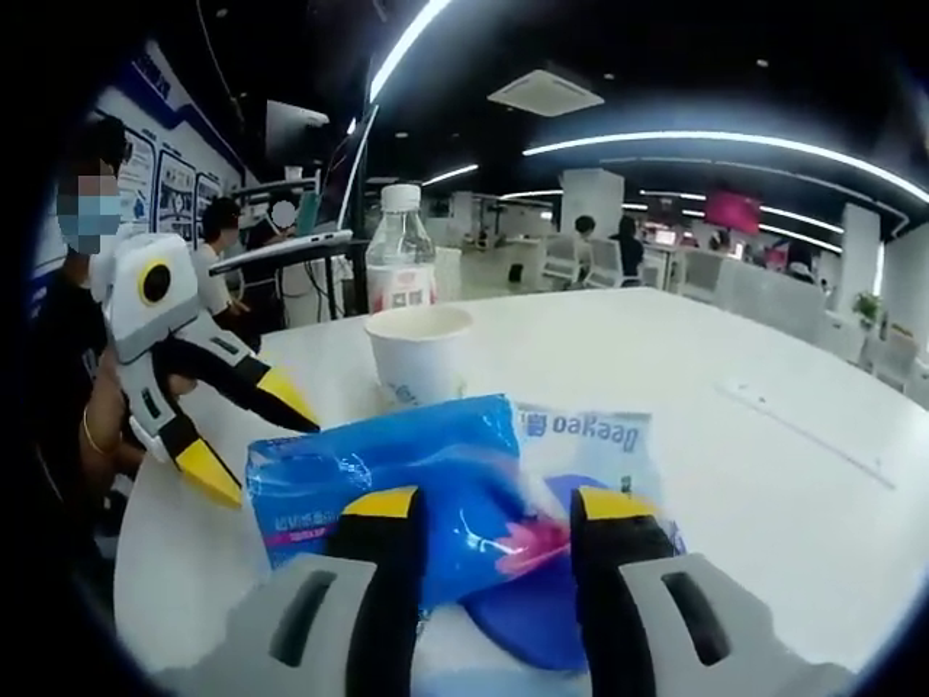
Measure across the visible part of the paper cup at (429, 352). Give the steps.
Physical size ≈ 5.8 cm
Opposite edges: (374, 360), (467, 348)
Size in the image = √((467 - 374)² + (360 - 348)²) = 94 px
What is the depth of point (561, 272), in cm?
343.2
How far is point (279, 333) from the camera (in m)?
0.416
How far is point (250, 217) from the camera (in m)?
3.254
